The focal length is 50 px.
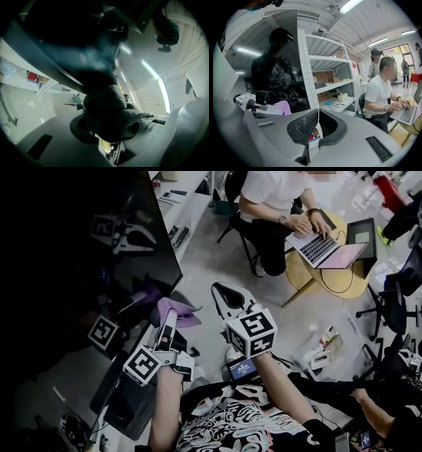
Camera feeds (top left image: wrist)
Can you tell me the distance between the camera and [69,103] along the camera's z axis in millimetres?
1014

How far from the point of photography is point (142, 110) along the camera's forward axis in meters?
2.51
